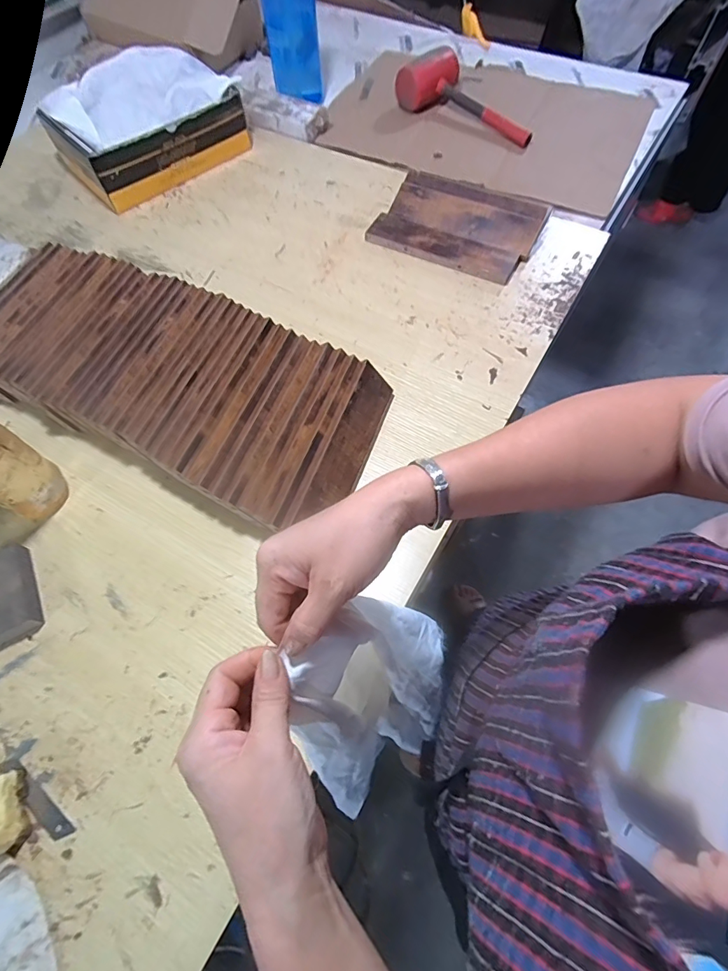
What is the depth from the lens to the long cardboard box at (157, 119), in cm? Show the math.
Edges: (64, 164), (233, 80)
Real size parallel to the image plane ≈ 34.5 cm
Size in the image = sqrt((233 - 64)^2 + (164 - 80)^2) = 189 px
Focal length ≈ 450 px
Distance = focal length * real size / size in the image = 450 * 34.5 / 189 = 82.1 cm
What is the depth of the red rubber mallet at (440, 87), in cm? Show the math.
Edges: (394, 90), (532, 134)
Real size parallel to the image plane ≈ 29.2 cm
Size in the image = sqrt((532 - 394)^2 + (134 - 90)^2) = 145 px
Distance = focal length * real size / size in the image = 450 * 29.2 / 145 = 90.6 cm
